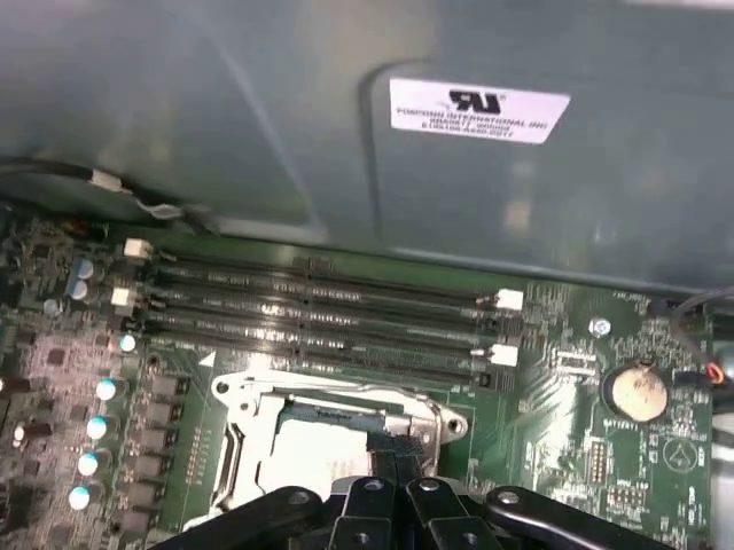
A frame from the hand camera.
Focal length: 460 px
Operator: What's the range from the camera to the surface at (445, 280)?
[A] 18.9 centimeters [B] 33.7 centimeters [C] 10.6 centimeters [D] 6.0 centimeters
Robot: [A] 18.9 centimeters
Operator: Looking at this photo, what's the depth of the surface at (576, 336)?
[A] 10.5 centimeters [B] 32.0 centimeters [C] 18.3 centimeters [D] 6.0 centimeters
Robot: [C] 18.3 centimeters
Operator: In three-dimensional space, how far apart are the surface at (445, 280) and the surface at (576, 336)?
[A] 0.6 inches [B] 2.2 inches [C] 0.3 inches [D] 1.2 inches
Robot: [B] 2.2 inches
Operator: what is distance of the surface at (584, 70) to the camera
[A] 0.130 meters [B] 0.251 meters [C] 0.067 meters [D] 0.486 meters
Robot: [C] 0.067 meters
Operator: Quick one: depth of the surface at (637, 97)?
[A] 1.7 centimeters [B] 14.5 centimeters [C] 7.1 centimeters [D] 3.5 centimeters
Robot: [C] 7.1 centimeters
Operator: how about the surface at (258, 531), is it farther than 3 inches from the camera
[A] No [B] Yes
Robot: [B] Yes
